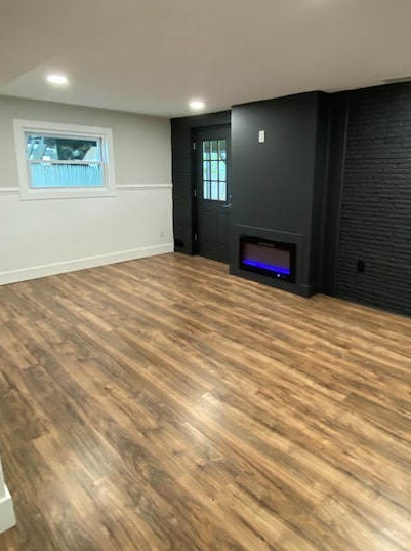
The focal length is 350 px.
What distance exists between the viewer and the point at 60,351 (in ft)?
9.90

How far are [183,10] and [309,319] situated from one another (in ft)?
9.17

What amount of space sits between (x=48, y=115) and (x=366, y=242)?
4.28 metres

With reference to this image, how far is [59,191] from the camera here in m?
4.86

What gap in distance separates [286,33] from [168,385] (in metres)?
2.41

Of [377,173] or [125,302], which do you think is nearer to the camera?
[377,173]

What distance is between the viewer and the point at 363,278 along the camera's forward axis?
3739 millimetres

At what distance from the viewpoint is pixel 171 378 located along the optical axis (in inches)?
102

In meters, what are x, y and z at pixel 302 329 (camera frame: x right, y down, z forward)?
(0.94, 0.49, 3.25)

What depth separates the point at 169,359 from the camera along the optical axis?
111 inches

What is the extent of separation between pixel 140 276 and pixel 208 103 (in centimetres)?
248

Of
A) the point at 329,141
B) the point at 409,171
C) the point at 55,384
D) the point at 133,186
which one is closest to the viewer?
the point at 55,384

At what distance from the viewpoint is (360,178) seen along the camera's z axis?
11.6 feet

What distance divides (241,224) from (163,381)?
2622 millimetres

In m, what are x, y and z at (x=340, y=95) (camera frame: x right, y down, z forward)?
(1.51, -2.00, 3.48)

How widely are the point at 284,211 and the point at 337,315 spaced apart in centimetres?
136

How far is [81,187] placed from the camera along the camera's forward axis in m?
5.04

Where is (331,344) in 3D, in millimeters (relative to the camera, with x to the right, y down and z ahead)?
(1109, 573, 2970)

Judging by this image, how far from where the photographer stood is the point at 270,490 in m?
1.70

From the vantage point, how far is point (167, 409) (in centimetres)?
228

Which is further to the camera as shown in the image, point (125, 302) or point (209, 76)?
point (125, 302)

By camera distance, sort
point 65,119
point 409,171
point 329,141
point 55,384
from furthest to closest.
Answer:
point 65,119
point 329,141
point 409,171
point 55,384

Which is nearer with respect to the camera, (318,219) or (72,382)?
(72,382)
